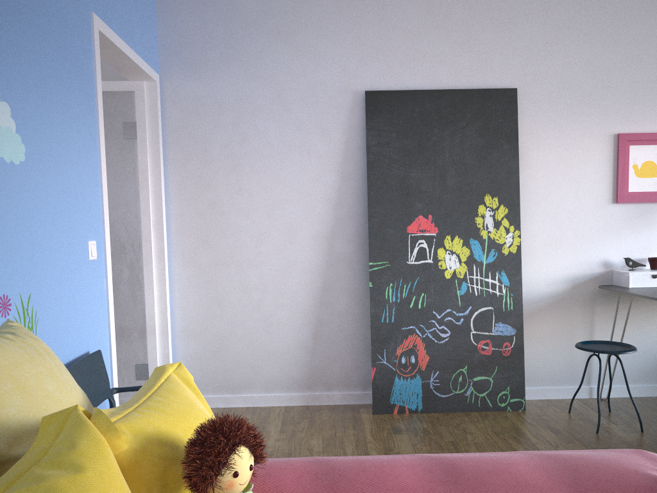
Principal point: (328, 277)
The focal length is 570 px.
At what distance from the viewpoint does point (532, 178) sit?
3.65 m

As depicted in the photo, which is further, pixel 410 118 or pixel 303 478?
pixel 410 118

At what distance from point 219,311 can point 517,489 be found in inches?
99.4

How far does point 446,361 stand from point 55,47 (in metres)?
2.65

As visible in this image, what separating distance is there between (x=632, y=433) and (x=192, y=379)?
8.56 ft

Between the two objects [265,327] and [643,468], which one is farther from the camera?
[265,327]

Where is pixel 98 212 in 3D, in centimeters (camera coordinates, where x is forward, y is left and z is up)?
(253, 102, 29)

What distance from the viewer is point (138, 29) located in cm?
316

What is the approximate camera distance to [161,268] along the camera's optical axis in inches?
141

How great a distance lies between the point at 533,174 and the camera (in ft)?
12.0

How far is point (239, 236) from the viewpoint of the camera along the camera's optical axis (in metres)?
3.65

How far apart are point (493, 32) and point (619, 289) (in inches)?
69.8

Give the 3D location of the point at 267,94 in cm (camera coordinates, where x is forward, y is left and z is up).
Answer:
(358, 38, 116)

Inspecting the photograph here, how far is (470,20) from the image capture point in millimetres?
3561

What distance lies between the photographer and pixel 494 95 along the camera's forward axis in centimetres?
357

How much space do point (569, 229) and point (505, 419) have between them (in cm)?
130

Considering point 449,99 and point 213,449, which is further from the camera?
point 449,99

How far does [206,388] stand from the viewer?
3.73 metres

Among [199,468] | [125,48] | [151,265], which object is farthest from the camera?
[151,265]

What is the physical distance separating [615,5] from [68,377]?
380 centimetres

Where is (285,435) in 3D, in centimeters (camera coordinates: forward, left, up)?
(321, 24, -89)

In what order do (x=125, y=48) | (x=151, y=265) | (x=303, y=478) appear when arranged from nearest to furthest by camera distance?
(x=303, y=478) < (x=125, y=48) < (x=151, y=265)

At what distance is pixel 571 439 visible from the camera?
3.06 metres
